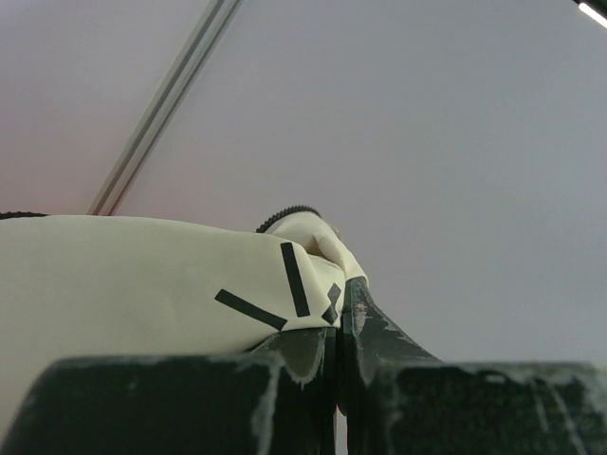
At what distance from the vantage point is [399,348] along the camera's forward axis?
0.078 metres

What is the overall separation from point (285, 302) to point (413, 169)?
0.550m

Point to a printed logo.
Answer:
(292, 284)

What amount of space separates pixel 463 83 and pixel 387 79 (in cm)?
11.2

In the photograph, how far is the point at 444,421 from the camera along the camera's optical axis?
0.096ft

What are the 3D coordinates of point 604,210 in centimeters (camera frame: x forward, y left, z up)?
(54.7, -43.6, 2.4)

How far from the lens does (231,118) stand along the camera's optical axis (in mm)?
693

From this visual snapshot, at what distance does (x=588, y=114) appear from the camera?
0.536 metres

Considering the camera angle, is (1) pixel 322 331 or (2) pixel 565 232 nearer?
(1) pixel 322 331

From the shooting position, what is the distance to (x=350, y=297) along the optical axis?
0.374 feet

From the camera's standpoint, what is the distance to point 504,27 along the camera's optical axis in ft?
1.815

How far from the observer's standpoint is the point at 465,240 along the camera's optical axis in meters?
0.610

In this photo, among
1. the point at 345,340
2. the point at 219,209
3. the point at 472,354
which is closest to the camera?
the point at 345,340

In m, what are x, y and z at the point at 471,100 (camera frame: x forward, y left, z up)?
(0.579, -0.248, 0.188)

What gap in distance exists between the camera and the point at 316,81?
2.107 feet

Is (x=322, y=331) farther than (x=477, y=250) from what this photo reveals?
No

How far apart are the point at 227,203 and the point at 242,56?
24.0cm

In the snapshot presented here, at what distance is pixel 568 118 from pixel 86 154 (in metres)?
0.722
